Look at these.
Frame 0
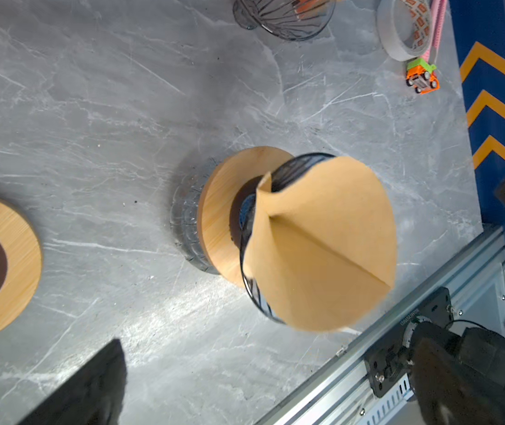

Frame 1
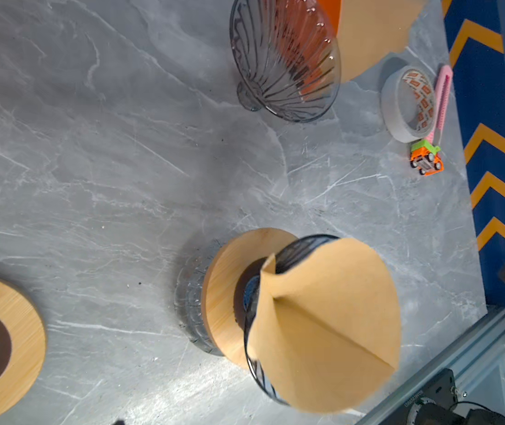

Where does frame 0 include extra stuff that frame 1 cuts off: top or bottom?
bottom

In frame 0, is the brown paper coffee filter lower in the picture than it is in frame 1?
no

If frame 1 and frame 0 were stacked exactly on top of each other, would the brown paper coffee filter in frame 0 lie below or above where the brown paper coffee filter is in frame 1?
above

